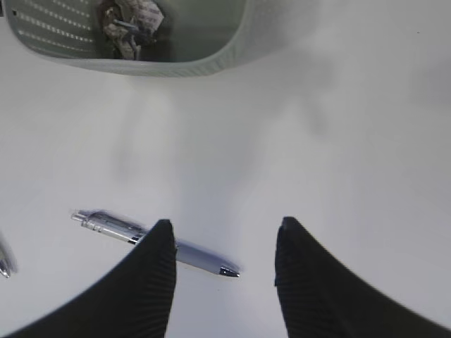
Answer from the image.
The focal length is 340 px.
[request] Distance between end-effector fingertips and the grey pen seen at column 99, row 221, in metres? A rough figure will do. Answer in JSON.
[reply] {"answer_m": 0.21}
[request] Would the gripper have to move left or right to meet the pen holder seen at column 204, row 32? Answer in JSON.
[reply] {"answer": "left"}
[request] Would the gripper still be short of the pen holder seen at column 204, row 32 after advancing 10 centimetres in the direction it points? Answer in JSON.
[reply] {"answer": true}
